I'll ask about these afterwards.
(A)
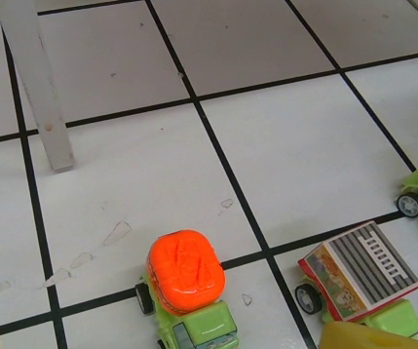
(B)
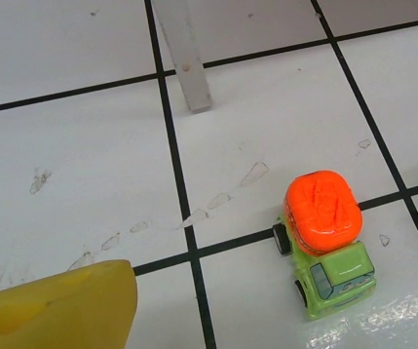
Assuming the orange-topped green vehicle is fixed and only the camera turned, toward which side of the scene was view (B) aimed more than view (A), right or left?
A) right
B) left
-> B
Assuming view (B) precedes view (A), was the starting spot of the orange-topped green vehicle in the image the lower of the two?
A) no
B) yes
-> A
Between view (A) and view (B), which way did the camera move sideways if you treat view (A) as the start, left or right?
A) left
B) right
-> A
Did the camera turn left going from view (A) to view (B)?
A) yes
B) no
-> A
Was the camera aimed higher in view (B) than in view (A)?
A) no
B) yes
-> A
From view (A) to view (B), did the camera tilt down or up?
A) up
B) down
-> B
